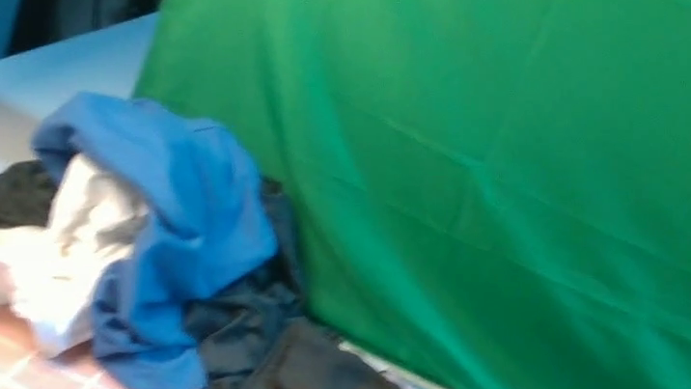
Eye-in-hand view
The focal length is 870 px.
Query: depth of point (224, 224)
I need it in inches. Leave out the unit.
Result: 29.7
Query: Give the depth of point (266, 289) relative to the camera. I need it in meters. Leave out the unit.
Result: 0.800
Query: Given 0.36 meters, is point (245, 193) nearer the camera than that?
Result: no
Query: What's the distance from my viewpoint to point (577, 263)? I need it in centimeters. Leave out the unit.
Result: 79.3
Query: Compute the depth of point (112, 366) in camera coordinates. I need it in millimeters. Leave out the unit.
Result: 674
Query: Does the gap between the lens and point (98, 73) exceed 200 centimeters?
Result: no
